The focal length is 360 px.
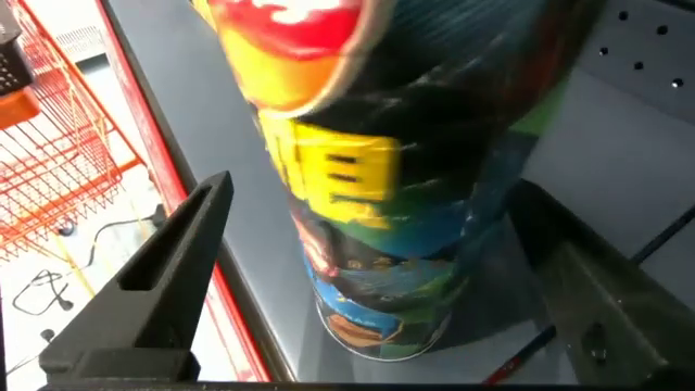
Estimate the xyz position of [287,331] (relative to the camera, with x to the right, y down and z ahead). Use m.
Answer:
(-0.028, 0.065, 0.168)

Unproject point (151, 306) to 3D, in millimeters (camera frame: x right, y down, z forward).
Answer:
(-40, 23, 71)

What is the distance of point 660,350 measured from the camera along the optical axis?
0.205ft

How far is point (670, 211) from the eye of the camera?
19.7 centimetres

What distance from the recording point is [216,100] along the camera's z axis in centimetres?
28.7

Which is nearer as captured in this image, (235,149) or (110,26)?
(235,149)

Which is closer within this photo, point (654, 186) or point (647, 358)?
point (647, 358)

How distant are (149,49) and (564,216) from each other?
390mm

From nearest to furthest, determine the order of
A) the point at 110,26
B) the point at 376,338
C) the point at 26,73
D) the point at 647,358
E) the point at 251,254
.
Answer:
the point at 647,358, the point at 376,338, the point at 251,254, the point at 110,26, the point at 26,73

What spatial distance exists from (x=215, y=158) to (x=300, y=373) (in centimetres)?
15.3

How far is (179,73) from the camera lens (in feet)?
1.036

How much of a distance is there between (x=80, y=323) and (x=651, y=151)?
0.297 metres

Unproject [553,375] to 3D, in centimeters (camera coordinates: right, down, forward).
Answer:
(9.0, 7.7, 15.1)

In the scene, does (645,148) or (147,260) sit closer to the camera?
(147,260)

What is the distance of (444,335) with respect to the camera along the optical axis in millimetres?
165

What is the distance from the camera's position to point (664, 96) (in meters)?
0.222

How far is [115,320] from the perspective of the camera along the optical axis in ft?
0.225

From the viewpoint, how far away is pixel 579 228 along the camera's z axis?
3.59 inches

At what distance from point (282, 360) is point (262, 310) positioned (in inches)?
1.05

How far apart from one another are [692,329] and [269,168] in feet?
0.684

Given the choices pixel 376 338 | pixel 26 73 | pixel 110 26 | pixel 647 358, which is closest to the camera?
pixel 647 358

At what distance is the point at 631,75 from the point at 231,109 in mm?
283

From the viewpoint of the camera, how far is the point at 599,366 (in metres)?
0.076
